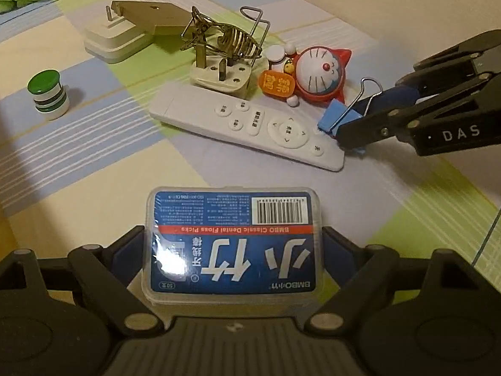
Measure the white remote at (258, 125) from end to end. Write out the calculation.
Actual span ≈ 14.5 cm
Edges: (153, 97), (340, 148)
Span in the image = √((340 - 153)² + (148 - 97)²) = 194 px
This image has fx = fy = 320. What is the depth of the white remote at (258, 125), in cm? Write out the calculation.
Distance = focal length × actual span / span in the image = 320 × 14.5 / 194 = 23.9 cm
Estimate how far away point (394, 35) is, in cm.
33.7
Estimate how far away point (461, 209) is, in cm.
20.3
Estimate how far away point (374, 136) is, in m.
0.189
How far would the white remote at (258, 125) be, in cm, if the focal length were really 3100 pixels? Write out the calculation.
Distance = focal length × actual span / span in the image = 3100 × 14.5 / 194 = 231.7 cm
